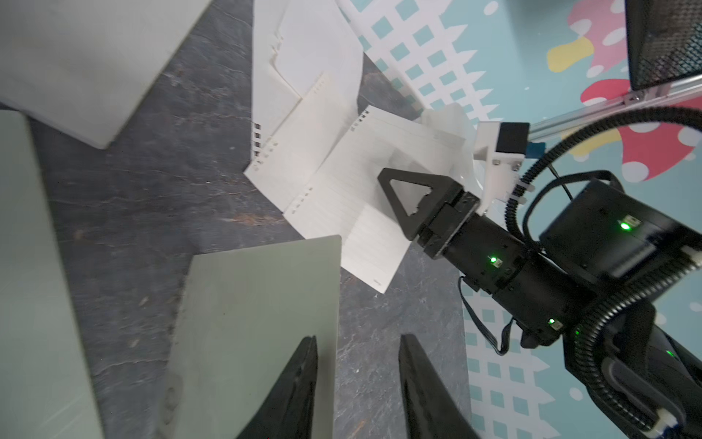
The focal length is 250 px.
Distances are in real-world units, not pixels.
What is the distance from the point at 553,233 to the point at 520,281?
1.81 inches

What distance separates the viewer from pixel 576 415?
50.7 cm

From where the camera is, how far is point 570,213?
0.581 feet

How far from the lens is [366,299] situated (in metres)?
0.351

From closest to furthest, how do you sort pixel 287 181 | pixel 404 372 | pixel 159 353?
1. pixel 404 372
2. pixel 159 353
3. pixel 287 181

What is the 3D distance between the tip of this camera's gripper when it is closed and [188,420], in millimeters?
124

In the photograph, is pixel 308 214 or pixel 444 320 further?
pixel 444 320

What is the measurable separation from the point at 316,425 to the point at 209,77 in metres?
0.266

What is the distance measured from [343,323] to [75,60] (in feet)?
1.044

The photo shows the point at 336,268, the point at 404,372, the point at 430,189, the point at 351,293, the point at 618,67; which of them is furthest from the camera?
the point at 618,67

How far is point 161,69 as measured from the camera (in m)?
0.199

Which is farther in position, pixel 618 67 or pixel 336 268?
pixel 618 67

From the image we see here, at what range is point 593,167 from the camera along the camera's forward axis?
0.584 meters

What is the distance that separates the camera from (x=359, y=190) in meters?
0.300

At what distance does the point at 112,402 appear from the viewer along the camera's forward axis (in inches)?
5.97

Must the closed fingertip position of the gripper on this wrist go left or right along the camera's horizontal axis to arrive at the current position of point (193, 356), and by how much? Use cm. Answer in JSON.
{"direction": "left", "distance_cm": 10.4}

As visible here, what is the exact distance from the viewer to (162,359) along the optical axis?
17.3cm

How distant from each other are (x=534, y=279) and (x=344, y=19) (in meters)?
0.446

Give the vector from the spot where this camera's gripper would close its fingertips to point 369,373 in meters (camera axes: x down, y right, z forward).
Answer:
(0.152, 0.021, 0.235)

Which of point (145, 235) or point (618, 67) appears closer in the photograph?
point (145, 235)

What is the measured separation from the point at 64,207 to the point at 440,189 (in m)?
0.272

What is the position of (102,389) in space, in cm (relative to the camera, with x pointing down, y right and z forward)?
(10.1, -15.4, 15.0)

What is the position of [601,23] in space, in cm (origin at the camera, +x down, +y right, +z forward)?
(-30.5, 42.6, 42.1)

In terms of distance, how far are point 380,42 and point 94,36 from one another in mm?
424

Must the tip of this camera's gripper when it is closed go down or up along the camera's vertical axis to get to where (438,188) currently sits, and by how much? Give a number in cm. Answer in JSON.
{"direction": "up", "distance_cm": 7.2}

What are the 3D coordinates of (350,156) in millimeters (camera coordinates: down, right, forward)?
(-70, -5, 321)

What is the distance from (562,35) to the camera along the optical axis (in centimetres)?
44.3
